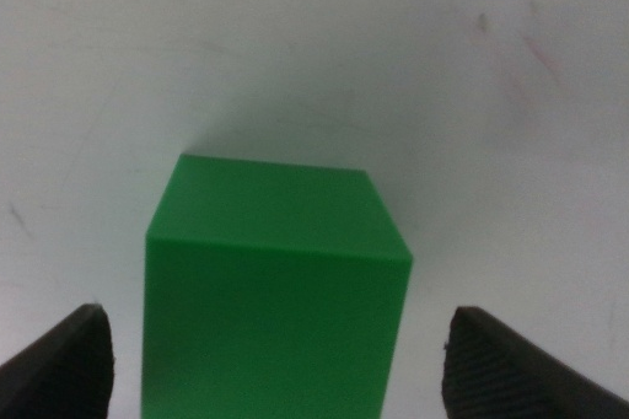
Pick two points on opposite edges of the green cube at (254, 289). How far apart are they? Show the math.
Physical span ≈ 5.5 cm
Opposite edges: (145, 286), (404, 294)
Span in the image = √((404 − 145)² + (294 − 286)²) = 259 px
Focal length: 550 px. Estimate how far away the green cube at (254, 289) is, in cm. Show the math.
Distance = focal length × physical span ÷ span in the image = 550 × 5.5 ÷ 259 = 11.7 cm
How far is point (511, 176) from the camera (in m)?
0.159
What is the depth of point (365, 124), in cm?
15.2
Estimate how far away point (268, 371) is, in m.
0.120
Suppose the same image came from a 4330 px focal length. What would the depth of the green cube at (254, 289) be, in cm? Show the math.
Distance = focal length × physical span ÷ span in the image = 4330 × 5.5 ÷ 259 = 91.9 cm
